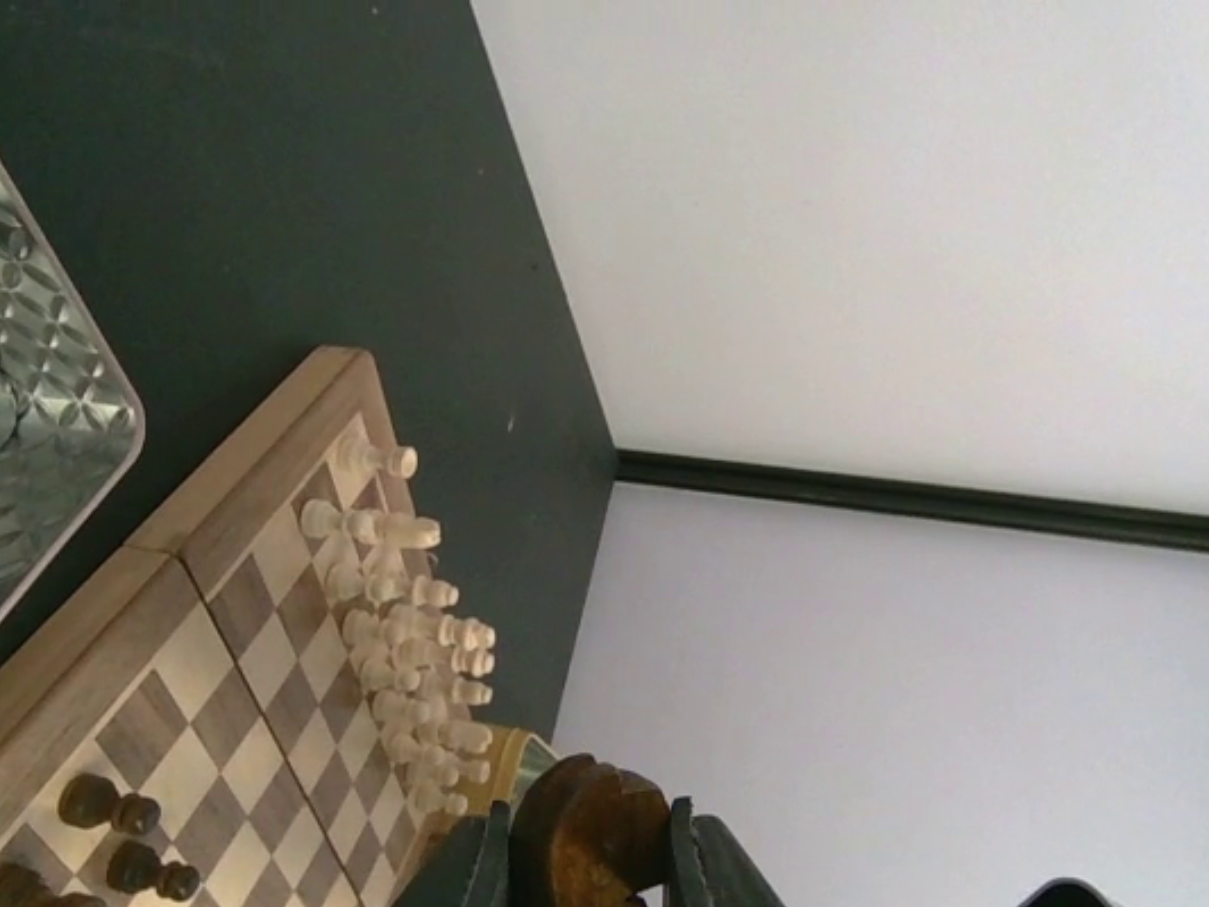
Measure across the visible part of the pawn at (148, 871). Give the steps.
Real span ≈ 2.9 cm
Edge pixels: (109, 862), (197, 884)
Apparent span = √((197 - 109)² + (884 - 862)²) = 91 px
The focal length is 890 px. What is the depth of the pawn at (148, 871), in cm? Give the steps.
Depth = focal length × real span / apparent span = 890 × 2.9 / 91 = 28.4 cm
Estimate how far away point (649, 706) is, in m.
0.912
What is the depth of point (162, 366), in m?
0.313
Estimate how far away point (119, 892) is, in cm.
28.8
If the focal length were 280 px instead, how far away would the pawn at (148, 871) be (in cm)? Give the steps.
Depth = focal length × real span / apparent span = 280 × 2.9 / 91 = 8.9 cm
